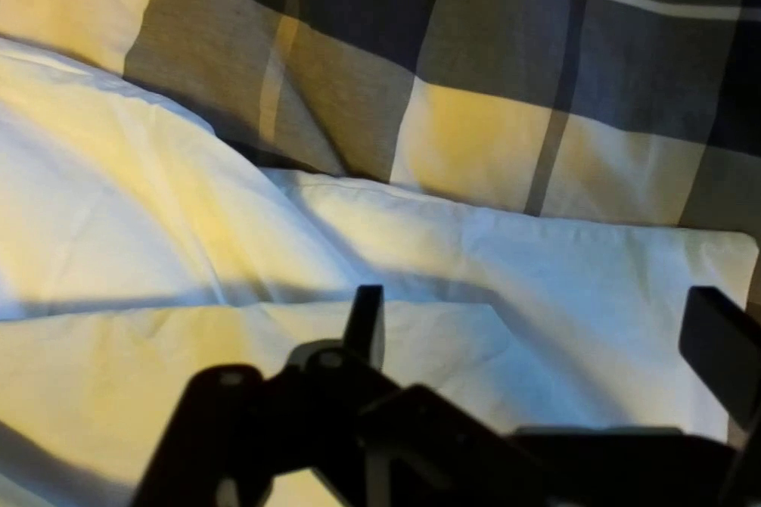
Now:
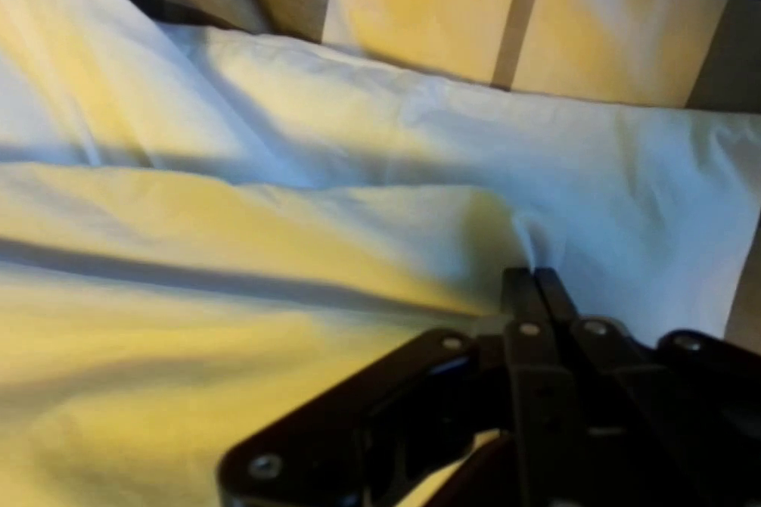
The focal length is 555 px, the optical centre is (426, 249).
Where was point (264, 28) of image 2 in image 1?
[343, 172]
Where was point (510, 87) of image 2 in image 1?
[540, 213]
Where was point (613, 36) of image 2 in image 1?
[619, 175]
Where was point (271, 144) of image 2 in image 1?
[357, 267]
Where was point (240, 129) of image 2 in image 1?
[334, 256]
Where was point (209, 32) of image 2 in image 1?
[300, 176]
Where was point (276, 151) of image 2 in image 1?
[361, 272]
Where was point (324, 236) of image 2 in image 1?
[414, 343]
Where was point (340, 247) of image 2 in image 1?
[427, 352]
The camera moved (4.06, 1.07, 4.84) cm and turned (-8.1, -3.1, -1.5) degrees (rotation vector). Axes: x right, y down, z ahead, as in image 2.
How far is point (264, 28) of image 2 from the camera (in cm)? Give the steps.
Same point in image 1: (343, 172)
Lens distortion: small
Corrected for the turn = (343, 172) rotated by (8.1, 3.1, 1.5) degrees = (375, 89)
Shift in x = 375 − 264 = 111 px
Pixels from centre = 375 − 426 = -51 px
Depth = (focal length × move right − pixels from centre × move ahead) ÷ shift = (555 × 4.06 − (-51) × 4.84) ÷ 111 = (2253.3 − (-246.84)) ÷ 111 = 2500.14 ÷ 111 = 22.5 cm
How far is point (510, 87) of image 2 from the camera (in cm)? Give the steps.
Same point in image 1: (540, 213)
Lens distortion: small
Corrected for the turn = (540, 213) rotated by (8.1, 3.1, 1.5) degrees = (576, 135)
Shift in x = 576 − 510 = 66 px
Pixels from centre = 576 − 426 = 150 px
Depth = (focal length × move right − pixels from centre × move ahead) ÷ shift = (555 × 4.06 − 150 × 4.84) ÷ 66 = (2253.3 − 726) ÷ 66 = 1527.3 ÷ 66 = 23.1 cm
